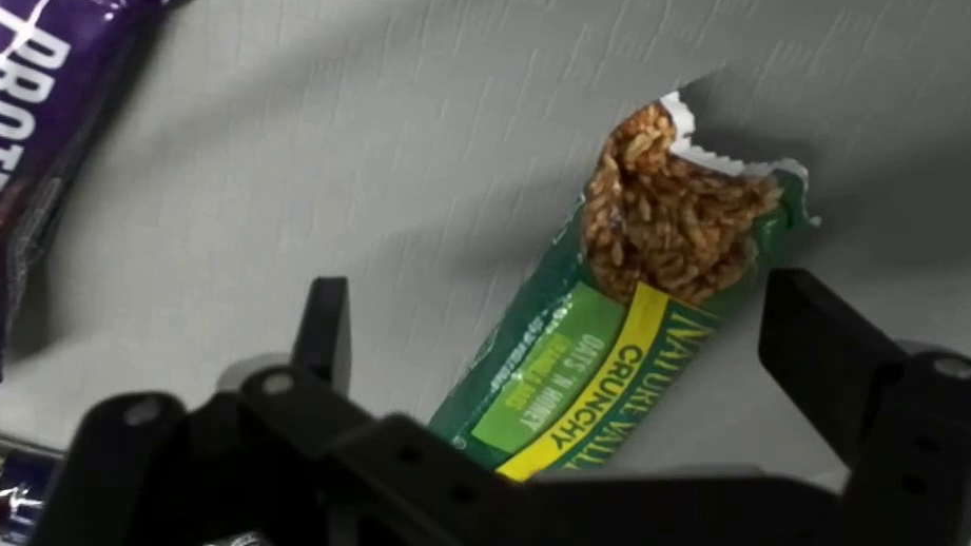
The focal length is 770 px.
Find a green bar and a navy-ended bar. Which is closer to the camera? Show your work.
Green bar: at (573, 352), depth ≈ 17.8 cm
Navy-ended bar: at (7, 483), depth ≈ 24.2 cm
Compare the depths: 17.8 < 24.2
Closer: green bar
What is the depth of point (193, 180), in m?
0.200
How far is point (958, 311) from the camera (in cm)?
18.9
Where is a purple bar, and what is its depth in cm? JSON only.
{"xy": [4, 120], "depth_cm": 17.1}
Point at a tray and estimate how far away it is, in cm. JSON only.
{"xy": [322, 161], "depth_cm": 19.3}
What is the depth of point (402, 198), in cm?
19.5
